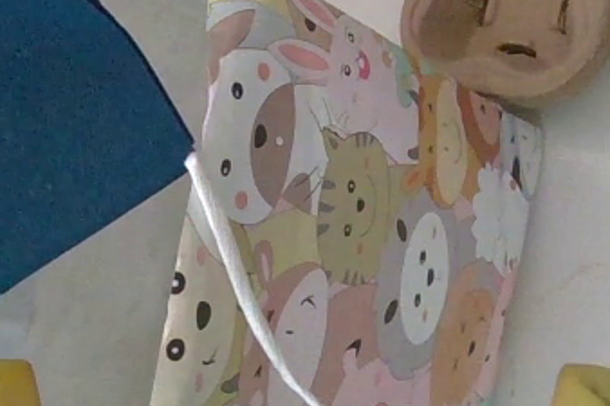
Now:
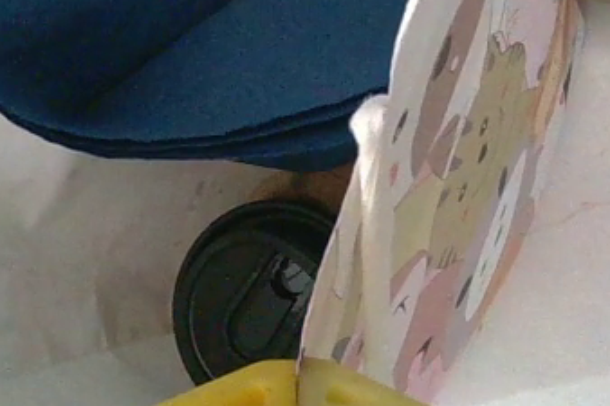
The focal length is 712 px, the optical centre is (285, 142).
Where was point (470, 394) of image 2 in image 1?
out of view
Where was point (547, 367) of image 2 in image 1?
out of view
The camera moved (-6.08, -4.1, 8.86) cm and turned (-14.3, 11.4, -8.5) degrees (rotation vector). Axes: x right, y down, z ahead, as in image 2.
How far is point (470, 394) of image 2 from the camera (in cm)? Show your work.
In image 1: out of view, so can't triangulate
Depth ≈ 33.6 cm
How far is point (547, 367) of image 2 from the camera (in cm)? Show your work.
In image 1: out of view, so can't triangulate
Depth ≈ 32.3 cm
